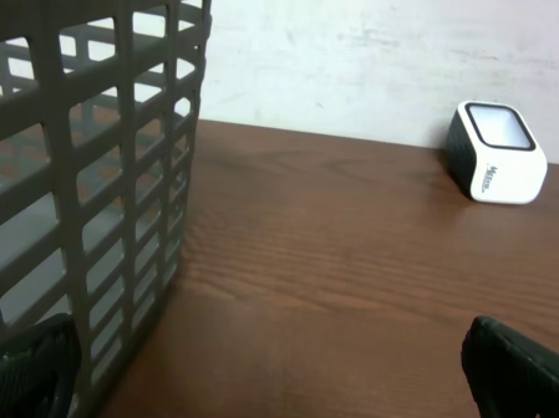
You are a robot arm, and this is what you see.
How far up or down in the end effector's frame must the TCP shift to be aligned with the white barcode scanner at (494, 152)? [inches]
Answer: down 3.3 inches
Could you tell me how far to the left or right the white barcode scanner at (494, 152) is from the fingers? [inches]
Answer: right 10.1 inches
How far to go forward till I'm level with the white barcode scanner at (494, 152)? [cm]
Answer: roughly 36.0 centimetres
